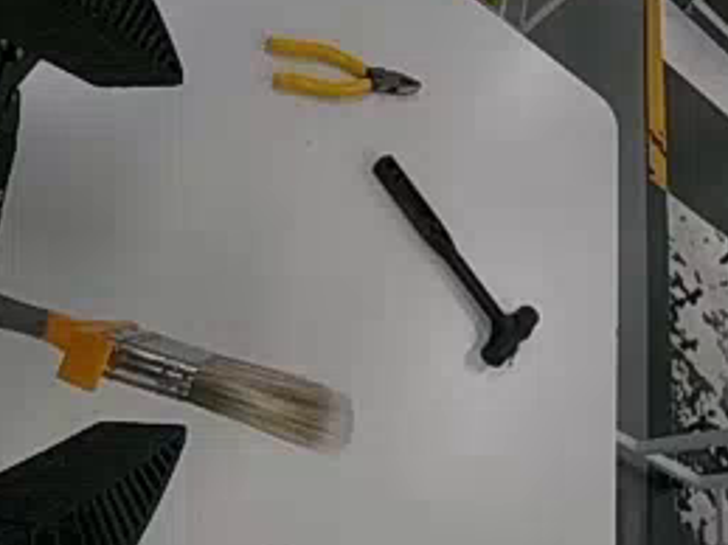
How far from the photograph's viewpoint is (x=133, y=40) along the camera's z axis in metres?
0.17

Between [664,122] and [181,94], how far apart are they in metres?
2.50

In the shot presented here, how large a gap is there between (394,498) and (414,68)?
41.1 cm

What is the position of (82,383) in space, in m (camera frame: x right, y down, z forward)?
(-0.095, 0.038, 0.216)

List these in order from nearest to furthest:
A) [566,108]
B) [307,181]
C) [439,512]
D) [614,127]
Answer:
[439,512]
[307,181]
[566,108]
[614,127]

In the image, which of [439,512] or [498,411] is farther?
[498,411]

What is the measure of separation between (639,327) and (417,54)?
155.8 centimetres

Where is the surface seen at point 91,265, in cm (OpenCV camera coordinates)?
(-17.0, -0.5, 39.3)

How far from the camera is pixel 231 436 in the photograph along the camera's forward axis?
1.313 feet

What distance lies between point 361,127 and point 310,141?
0.06m

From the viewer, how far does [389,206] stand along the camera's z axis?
53.5cm

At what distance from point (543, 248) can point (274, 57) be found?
0.32 m

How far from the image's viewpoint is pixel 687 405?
73.88 inches

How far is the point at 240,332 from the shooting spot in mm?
427

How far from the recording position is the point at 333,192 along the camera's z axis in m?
0.51

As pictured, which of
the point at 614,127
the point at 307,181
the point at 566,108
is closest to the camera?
the point at 307,181

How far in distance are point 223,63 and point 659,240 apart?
2008 mm

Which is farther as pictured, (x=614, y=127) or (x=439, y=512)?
(x=614, y=127)

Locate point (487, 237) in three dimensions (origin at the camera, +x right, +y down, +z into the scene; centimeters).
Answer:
(12.0, -3.4, 58.5)

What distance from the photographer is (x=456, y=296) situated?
21.22 inches

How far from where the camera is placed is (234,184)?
46.5 cm

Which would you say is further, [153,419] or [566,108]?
[566,108]

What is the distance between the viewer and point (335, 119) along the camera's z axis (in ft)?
1.76
